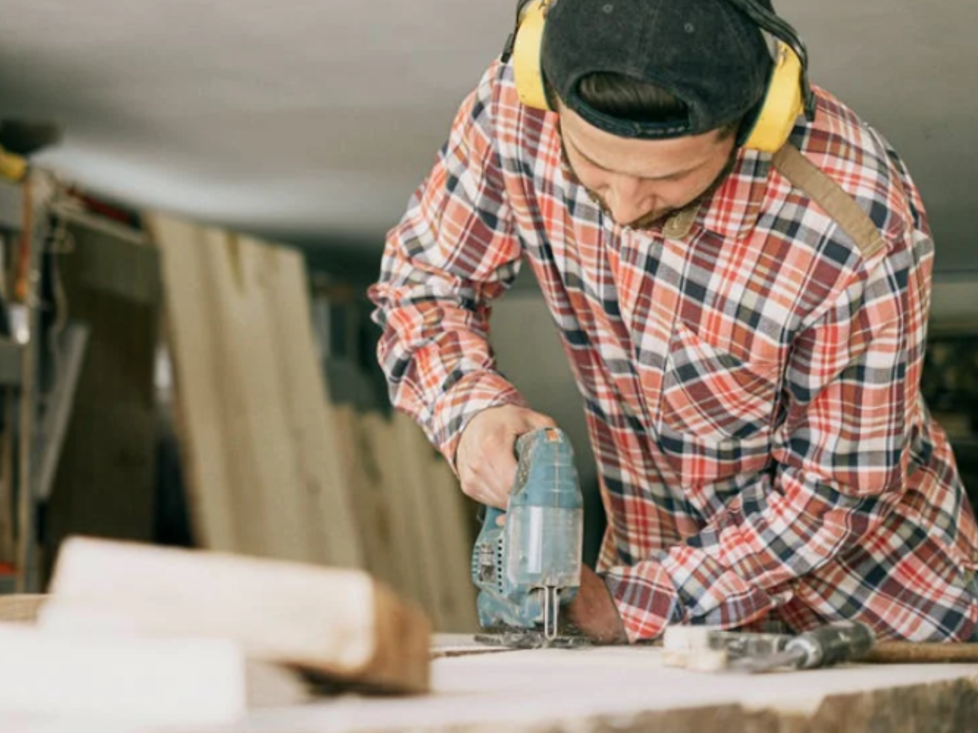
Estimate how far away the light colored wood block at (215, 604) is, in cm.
94.4
